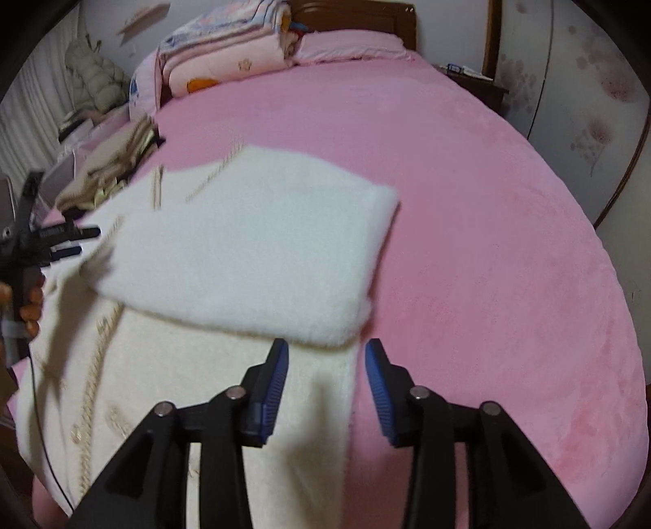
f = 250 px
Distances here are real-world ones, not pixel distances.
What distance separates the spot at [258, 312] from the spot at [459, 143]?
approximately 39.7 cm
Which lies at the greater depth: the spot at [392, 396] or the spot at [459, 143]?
the spot at [459, 143]
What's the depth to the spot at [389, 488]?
approximately 11.0 cm
